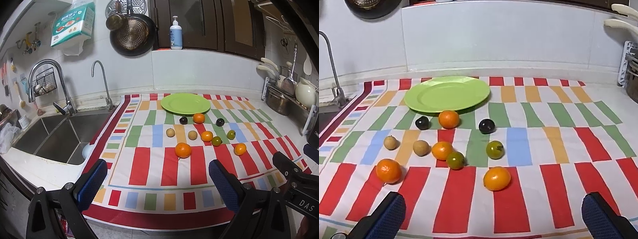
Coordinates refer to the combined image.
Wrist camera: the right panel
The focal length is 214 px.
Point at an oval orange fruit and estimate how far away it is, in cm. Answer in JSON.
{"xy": [497, 178], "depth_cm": 28.1}
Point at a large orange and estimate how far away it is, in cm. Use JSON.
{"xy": [388, 171], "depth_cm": 27.8}
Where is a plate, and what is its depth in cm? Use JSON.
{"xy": [447, 98], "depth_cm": 52.5}
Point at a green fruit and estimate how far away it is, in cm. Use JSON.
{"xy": [456, 160], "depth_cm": 31.4}
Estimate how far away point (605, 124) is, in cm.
43.3
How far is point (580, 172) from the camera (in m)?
0.32
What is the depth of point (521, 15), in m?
0.55
